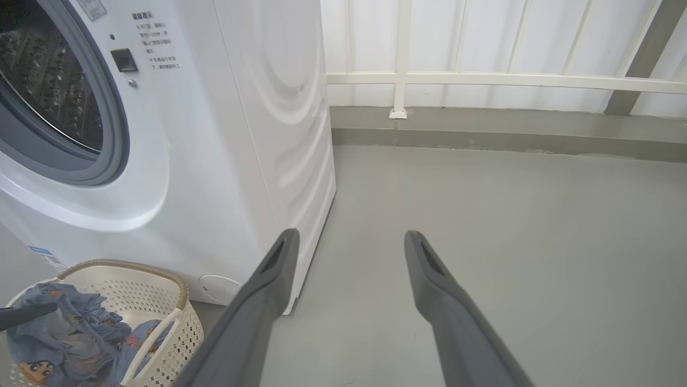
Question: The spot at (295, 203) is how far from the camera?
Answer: 0.469 m.

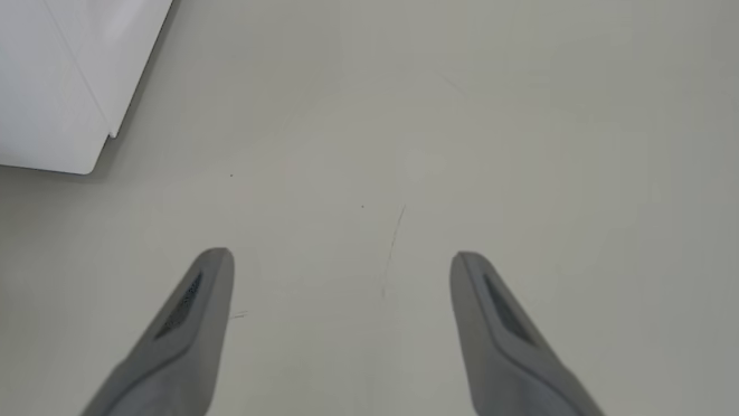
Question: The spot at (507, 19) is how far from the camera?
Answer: 0.485 m.

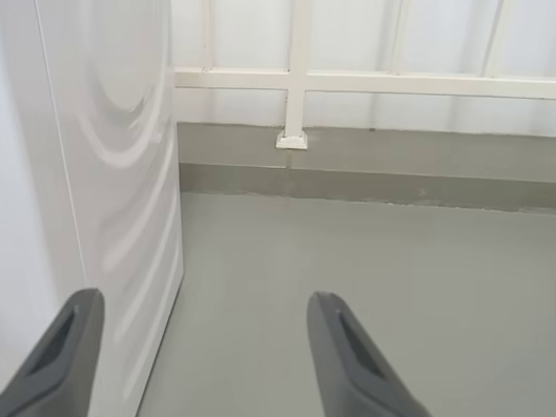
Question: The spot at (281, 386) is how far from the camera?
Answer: 0.653 m.

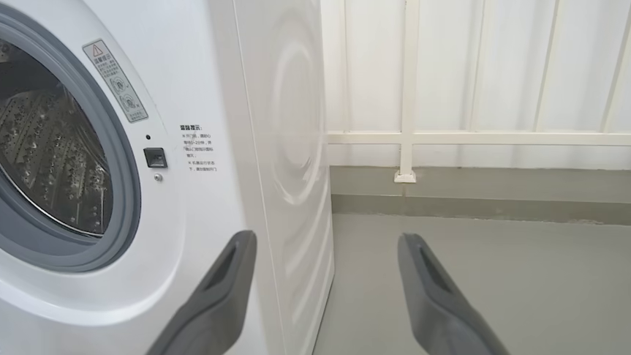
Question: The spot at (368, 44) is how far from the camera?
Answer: 1.037 m.

